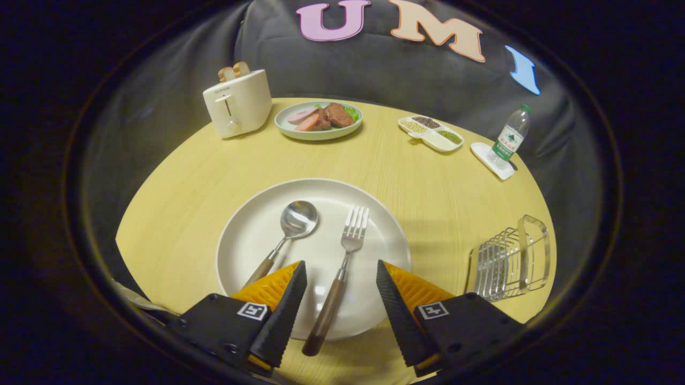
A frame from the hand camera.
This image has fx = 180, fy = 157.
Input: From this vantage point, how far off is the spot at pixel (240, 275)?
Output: 15.8 cm
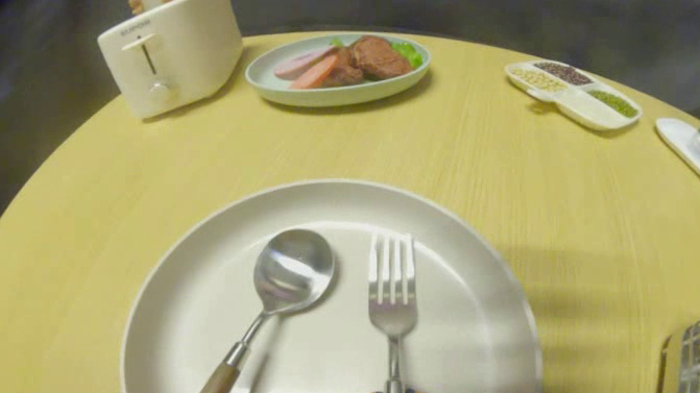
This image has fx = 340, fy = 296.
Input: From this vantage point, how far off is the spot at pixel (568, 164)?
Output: 25.7 cm
